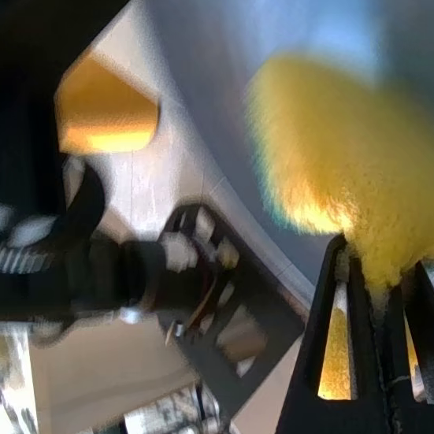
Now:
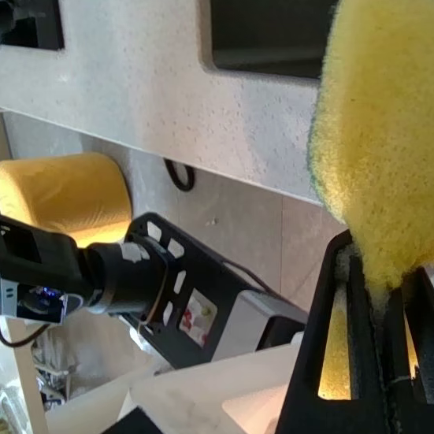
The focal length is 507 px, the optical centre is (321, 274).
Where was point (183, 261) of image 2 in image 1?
[234, 272]
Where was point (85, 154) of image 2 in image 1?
hidden
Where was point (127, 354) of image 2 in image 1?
hidden
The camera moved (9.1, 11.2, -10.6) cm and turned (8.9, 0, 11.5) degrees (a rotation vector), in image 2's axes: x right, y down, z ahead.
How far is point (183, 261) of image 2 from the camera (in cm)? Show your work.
Match in image 1: (234, 272)
Lens distortion: small
Without the rotation = (234, 272) rotated by (-8.9, 0, -11.5) degrees = (242, 369)
Shift in y = 369 − 261 = 108 px
Pixels from centre = 369 − 274 = 95 px
Depth = (focal length × move down − pixels from centre × move ahead) / shift = (507 × 11.2 − 95 × (-10.6)) / 108 = (5678.4 − (-1007)) / 108 = 6685.4 / 108 = 61.9 cm
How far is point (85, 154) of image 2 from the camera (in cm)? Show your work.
Match in image 1: hidden, so can't triangulate
Estimated depth ≈ 223.6 cm
